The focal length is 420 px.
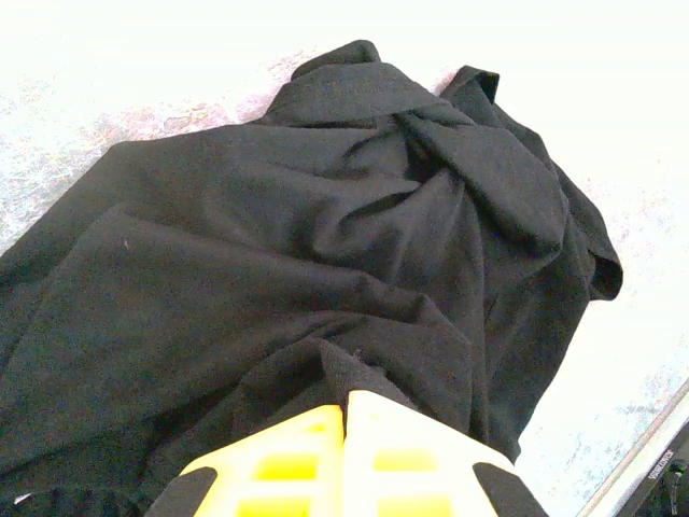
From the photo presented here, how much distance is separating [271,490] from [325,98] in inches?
8.27

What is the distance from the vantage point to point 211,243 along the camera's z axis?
7.59 inches

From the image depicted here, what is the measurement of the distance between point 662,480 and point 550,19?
0.457 metres

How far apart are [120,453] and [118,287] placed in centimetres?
6.5

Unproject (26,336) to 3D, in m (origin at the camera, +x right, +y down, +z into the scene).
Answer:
(-0.118, 0.029, 0.158)

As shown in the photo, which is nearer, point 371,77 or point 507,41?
point 371,77

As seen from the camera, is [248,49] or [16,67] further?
[248,49]

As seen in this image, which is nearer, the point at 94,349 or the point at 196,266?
the point at 94,349

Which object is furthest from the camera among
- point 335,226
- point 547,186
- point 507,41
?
point 507,41

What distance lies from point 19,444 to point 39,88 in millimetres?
167

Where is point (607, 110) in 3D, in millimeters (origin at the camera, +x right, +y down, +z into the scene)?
(292, -162, 456)

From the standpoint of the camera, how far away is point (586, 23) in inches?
18.24

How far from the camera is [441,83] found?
34.2cm

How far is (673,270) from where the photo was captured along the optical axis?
0.466 metres

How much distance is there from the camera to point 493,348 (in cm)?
29.3

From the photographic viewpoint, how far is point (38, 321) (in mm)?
161

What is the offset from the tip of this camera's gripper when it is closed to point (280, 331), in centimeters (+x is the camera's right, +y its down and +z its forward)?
(-2.8, -0.3, 9.6)

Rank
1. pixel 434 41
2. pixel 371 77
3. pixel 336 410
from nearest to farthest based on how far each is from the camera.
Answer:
pixel 336 410
pixel 371 77
pixel 434 41

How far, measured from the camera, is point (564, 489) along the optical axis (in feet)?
1.096

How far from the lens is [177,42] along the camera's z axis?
24.5 centimetres

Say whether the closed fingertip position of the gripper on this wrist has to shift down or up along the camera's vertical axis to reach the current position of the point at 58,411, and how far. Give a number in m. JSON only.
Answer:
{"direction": "down", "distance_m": 0.020}

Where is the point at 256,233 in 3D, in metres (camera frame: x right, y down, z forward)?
(-0.040, -0.013, 0.206)

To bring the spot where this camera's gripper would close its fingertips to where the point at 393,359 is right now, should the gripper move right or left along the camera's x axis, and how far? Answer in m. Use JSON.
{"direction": "right", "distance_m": 0.021}

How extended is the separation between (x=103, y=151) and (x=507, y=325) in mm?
275

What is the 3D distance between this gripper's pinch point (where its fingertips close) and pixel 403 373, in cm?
8.3

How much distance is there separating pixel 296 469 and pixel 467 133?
0.817 ft

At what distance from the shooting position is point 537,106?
1.304ft
